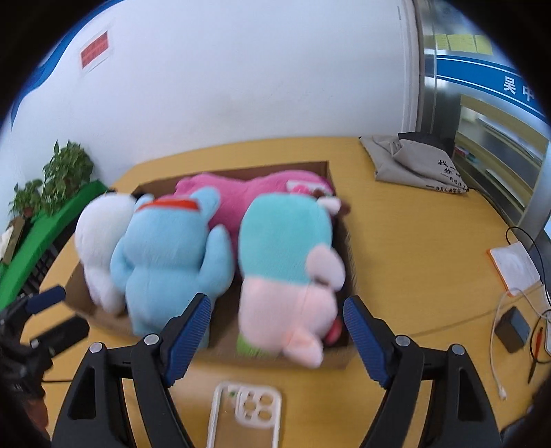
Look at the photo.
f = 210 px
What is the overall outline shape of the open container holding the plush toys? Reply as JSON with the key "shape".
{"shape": "rectangular"}
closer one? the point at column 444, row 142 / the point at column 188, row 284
The point at column 188, row 284.
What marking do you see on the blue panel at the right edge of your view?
The blue panel has white lettering on it.
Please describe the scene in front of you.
You are looking at a wooden-topped table with an open brown box full of plush toys in blue, pink, white and mint green. A folded grey fabric item lies toward the back right, and a white card with cut-out shapes is near the front. Behind the table is a pale wall, with a green plant on the left and some cables on the right.
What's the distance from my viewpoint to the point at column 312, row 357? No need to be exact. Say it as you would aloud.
Fourteen centimetres.
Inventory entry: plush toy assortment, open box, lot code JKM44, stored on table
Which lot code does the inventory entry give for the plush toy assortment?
Lot code JKM44
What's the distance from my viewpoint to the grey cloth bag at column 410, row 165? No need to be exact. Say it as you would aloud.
Forty-seven centimetres.
